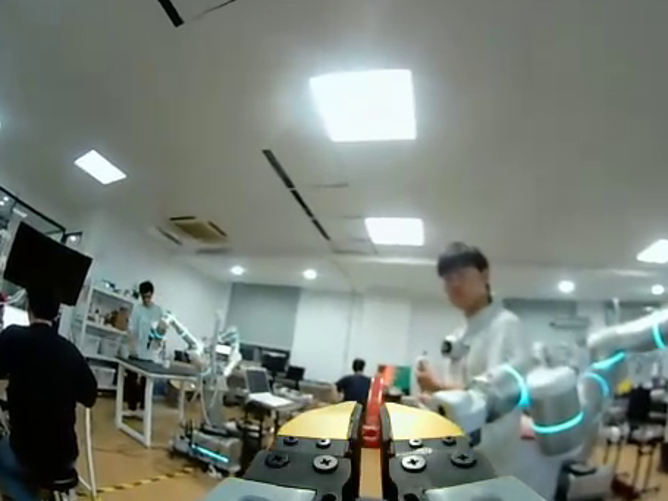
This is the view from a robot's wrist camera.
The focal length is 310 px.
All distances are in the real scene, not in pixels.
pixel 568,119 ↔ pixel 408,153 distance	1.20 metres
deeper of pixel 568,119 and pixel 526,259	pixel 526,259
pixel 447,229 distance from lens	3.20 metres
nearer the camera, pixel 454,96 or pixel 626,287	pixel 454,96
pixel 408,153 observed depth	2.19 metres
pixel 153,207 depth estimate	3.54 metres
